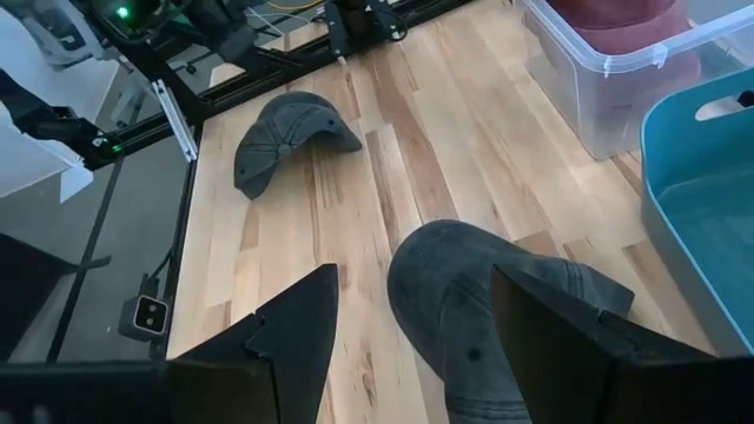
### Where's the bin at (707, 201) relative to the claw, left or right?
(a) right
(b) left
(a)

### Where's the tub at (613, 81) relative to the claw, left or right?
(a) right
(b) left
(a)

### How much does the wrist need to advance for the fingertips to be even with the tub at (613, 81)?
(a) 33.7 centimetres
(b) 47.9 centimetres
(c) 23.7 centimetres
(c)

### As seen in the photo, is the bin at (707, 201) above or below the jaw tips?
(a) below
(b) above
(b)

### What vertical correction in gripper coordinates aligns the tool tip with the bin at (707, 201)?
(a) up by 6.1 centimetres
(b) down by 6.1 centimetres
(b)

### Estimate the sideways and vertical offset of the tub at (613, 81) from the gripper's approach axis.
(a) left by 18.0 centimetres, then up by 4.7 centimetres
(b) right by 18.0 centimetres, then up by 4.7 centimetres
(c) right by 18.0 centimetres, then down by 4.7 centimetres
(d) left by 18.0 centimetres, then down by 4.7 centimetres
(b)

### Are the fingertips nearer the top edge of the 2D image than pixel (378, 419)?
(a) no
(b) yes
(b)

